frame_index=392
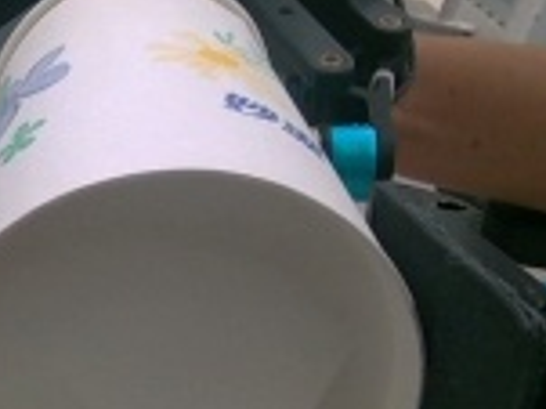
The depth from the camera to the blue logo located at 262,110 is 9.5 cm.
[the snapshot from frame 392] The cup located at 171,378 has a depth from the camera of 7.9 cm.
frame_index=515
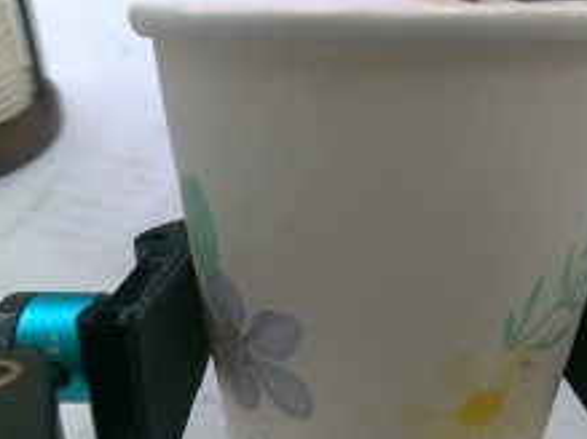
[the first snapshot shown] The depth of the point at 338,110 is 18.5 cm.
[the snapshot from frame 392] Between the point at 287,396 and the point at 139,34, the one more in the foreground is the point at 287,396.
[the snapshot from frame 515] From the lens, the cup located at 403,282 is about 6.5 cm away.
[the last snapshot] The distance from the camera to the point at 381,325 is 6.8 cm.
